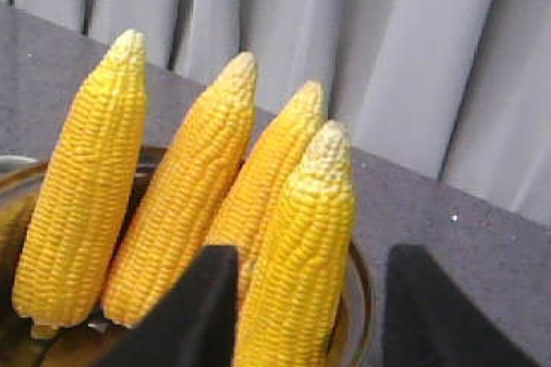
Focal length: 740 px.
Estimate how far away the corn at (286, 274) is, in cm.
38.3
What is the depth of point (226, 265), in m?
0.105
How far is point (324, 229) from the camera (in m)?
0.368
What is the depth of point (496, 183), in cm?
74.5
